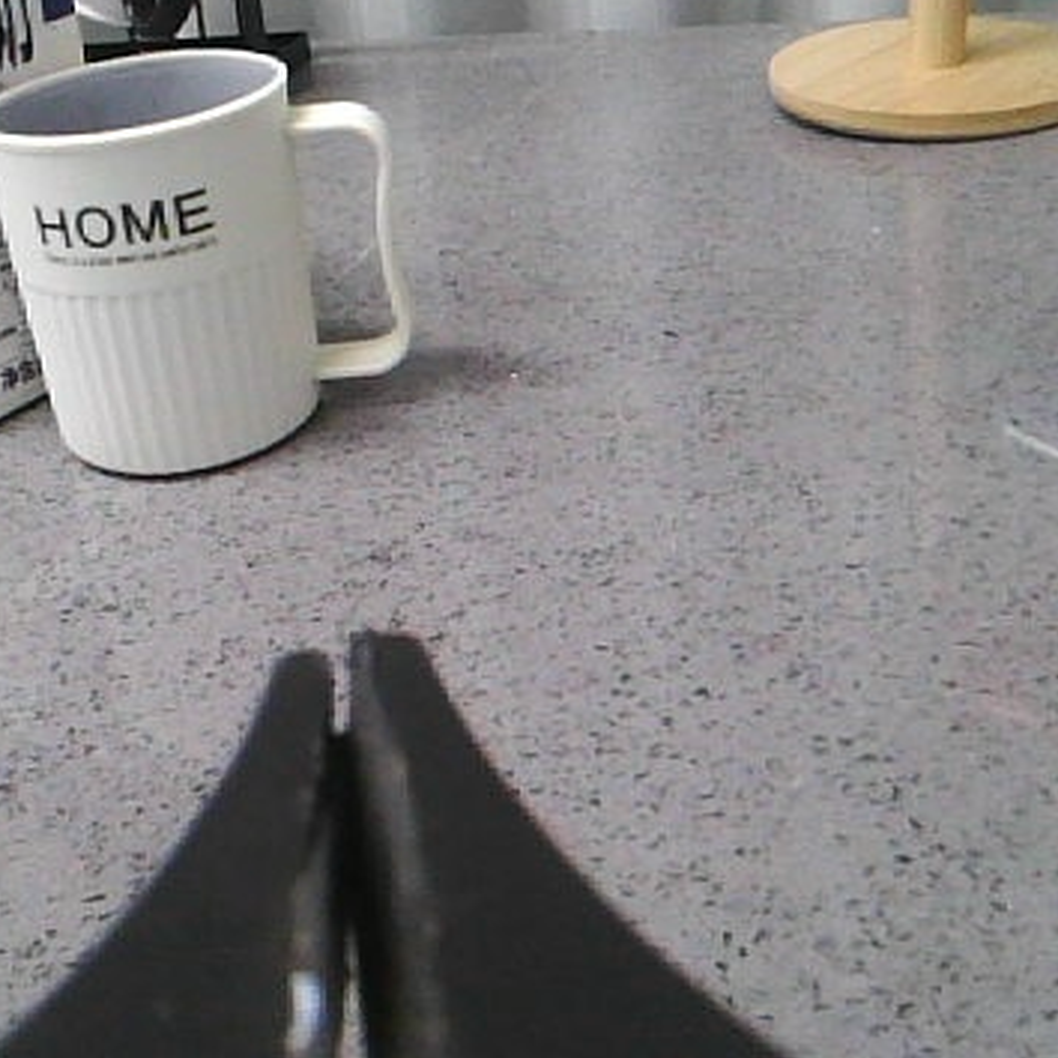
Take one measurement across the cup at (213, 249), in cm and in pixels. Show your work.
True size: about 11.1 cm
Endpoints: (158, 55), (268, 443)
Size in pixels = sqrt((268 - 158)^2 + (443 - 55)^2) = 403 px
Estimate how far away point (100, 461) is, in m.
0.397
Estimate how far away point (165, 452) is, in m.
0.388
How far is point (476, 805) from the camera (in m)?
0.087
